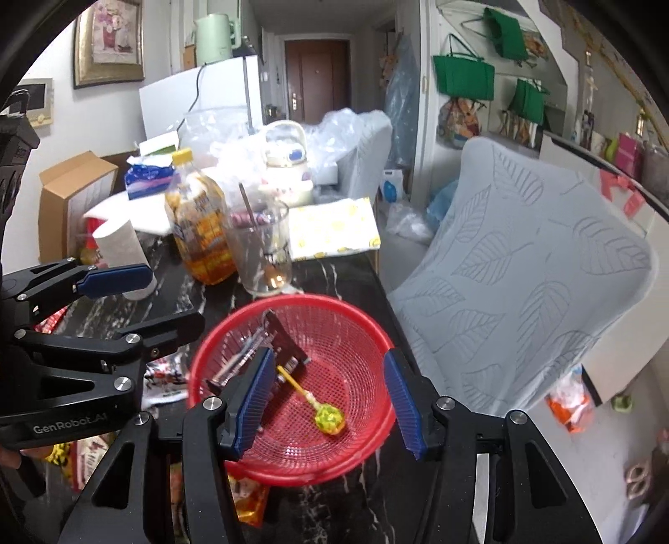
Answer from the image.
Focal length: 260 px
Can you tell if the point at (260, 363) is closer to the camera than the point at (143, 173)?
Yes.
please estimate depth for the point at (466, 245)
Roughly is fine.
45 centimeters.
What's the camera depth reading for the point at (242, 367)? Roughly is fine.
21 centimeters.
